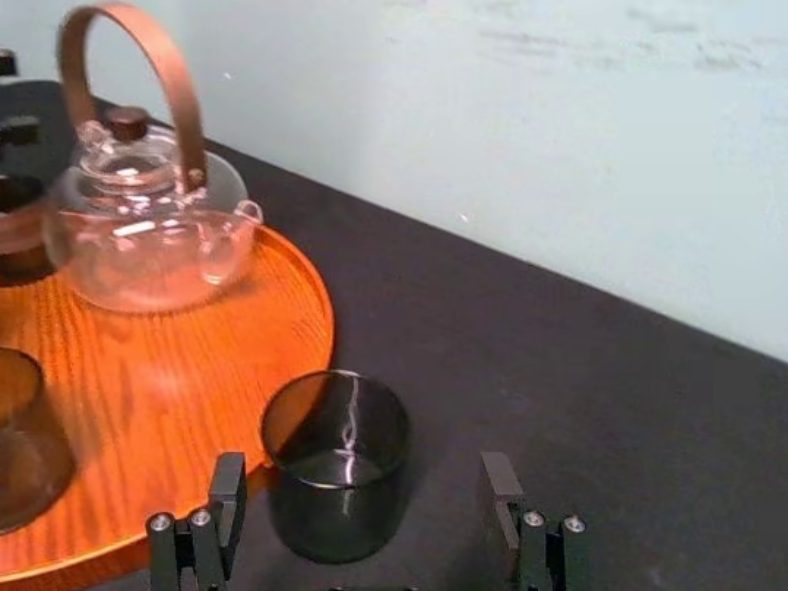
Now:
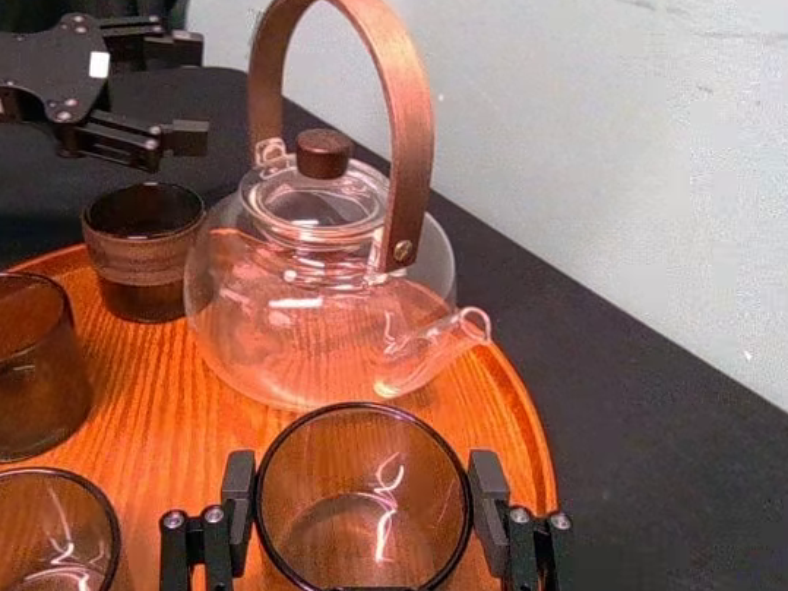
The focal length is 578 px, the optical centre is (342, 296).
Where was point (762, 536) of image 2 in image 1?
[466, 313]
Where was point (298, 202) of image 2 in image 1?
[119, 160]
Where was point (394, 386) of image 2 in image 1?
[216, 275]
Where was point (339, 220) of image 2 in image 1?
[151, 166]
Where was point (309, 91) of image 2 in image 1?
[112, 85]
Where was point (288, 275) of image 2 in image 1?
[123, 210]
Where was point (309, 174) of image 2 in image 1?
[122, 139]
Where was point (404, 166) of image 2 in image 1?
[182, 118]
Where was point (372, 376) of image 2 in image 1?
[199, 271]
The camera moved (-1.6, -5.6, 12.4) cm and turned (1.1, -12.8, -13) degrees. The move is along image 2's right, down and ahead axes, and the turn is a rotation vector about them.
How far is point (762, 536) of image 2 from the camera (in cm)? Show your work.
In image 1: (466, 313)
Lens distortion: small
With the camera's turn undone = (466, 313) rotated by (-1.1, 12.8, 13) degrees = (600, 371)
Disparity in y = 371 − 536 = -165 px
Pixels from centre = 371 − 296 = 75 px
Depth = (focal length × move down − pixels from centre × move ahead) / disparity = (578 × (-5.6) − 75 × 12.4) / (-165) = (-3236.8 − 930) / (-165) = -4166.8 / (-165) = 25.3 cm
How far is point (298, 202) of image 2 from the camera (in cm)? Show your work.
In image 1: (119, 160)
Lens distortion: small
With the camera's turn undone = (119, 160) rotated by (-1.1, 12.8, 13) degrees = (290, 148)
Disparity in y = 148 − 202 = -54 px
Pixels from centre = 148 − 296 = -148 px
Depth = (focal length × move down − pixels from centre × move ahead) / disparity = (578 × (-5.6) − (-148) × 12.4) / (-54) = (-3236.8 − (-1835.2)) / (-54) = -1401.6 / (-54) = 26.0 cm
